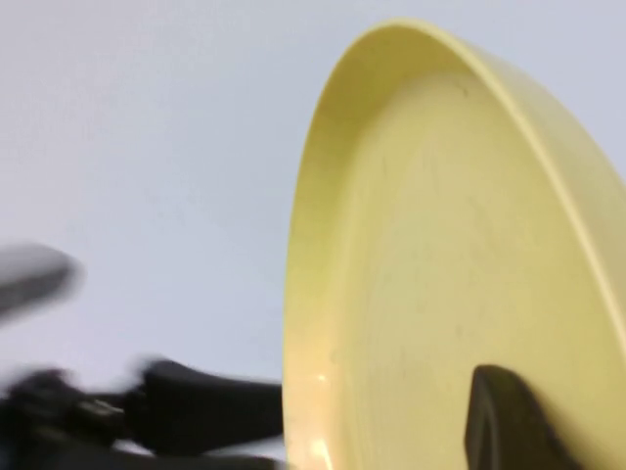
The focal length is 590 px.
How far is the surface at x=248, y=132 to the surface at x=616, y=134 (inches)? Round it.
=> Around 12 in, point to point.
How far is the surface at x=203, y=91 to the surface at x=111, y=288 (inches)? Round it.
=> Around 9 in, point to point.
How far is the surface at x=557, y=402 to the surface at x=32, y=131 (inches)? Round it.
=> Around 23 in, point to point.
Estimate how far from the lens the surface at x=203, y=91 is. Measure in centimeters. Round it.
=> I'd say 55 cm.
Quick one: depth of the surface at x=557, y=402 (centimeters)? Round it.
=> 10 cm, roughly.
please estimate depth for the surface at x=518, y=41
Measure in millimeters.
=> 462 mm.
